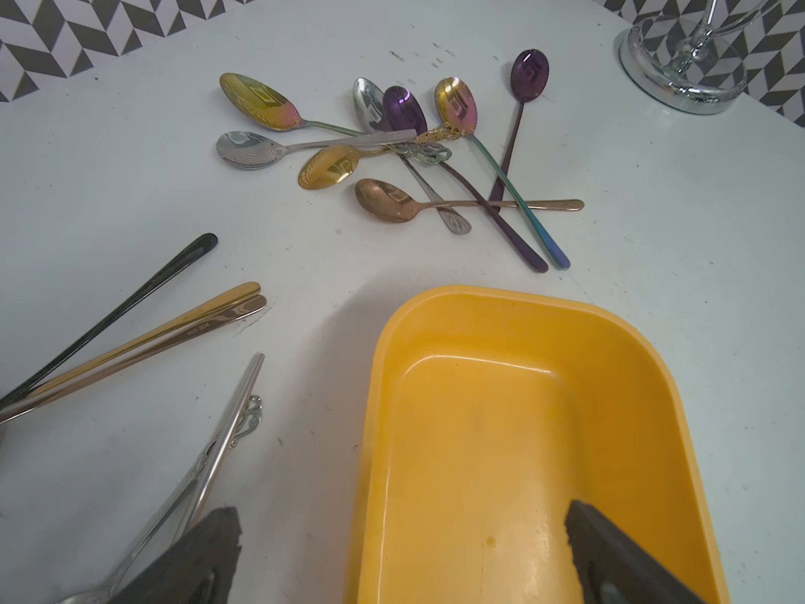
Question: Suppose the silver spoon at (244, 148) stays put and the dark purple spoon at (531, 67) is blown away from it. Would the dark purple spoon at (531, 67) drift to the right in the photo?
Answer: yes

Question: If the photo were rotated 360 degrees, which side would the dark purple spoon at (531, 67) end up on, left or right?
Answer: right

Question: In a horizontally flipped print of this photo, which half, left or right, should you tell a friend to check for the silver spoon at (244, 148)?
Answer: right

